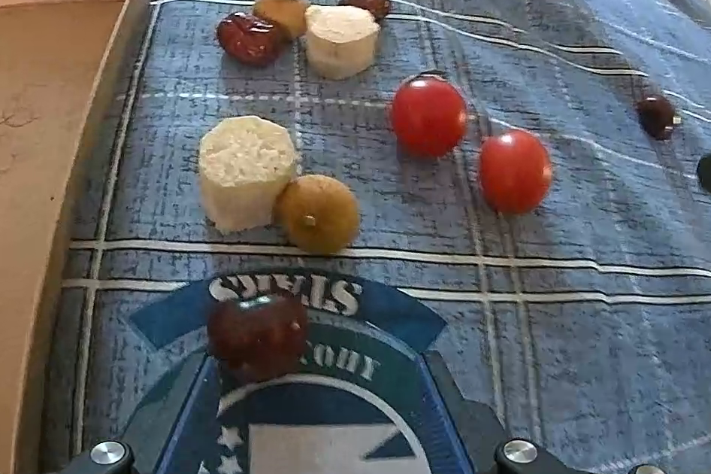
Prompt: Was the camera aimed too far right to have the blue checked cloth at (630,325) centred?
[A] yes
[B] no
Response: [B]

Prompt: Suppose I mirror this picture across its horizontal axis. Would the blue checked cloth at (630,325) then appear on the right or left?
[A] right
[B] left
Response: [A]

